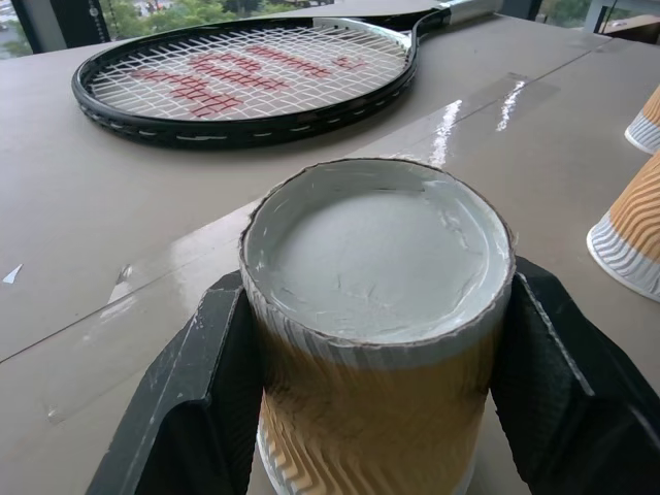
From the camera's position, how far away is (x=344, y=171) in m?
0.091

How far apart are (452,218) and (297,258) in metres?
0.033

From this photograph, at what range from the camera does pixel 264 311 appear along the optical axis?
7.2cm

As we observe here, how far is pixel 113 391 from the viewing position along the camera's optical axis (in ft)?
0.458

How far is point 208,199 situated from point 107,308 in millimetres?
88

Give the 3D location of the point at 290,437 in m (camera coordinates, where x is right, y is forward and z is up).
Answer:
(-0.008, 0.084, -0.039)

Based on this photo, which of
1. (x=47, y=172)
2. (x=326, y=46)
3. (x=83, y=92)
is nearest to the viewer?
(x=47, y=172)

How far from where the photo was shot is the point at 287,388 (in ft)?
0.247

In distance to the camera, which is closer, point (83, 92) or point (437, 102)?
point (83, 92)

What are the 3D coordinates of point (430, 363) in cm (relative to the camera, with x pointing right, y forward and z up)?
(1.6, 6.4, -1.8)

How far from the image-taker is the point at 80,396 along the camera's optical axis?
13.7 centimetres

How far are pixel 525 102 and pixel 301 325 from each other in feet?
1.226

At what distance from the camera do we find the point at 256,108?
312 mm

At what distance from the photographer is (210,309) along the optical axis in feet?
0.247

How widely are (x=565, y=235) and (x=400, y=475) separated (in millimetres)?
191

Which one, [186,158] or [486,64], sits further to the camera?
[486,64]

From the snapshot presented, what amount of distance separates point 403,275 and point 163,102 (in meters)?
0.310

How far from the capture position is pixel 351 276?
2.98 inches

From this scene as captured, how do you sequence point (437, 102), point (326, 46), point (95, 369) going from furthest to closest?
point (326, 46) > point (437, 102) > point (95, 369)

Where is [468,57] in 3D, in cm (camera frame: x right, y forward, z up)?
(15.6, 45.3, 21.7)

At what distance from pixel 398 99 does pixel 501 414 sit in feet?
1.060

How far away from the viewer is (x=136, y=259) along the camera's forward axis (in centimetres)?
19.4

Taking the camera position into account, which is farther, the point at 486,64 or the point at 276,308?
the point at 486,64
